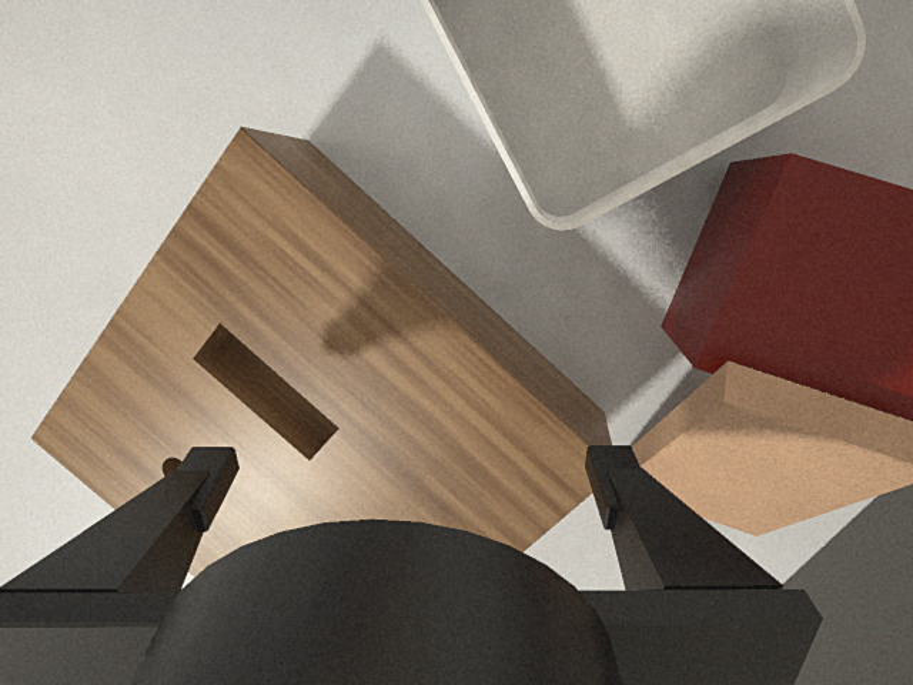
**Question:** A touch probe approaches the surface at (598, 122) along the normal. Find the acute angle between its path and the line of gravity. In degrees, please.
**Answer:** 0

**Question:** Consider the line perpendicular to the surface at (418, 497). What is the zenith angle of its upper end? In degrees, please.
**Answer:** 0

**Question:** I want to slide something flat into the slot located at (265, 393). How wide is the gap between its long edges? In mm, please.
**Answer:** 14

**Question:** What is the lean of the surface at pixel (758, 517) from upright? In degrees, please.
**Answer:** 46

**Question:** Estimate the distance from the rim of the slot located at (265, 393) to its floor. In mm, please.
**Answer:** 14

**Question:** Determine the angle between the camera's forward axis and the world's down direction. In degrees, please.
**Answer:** 17

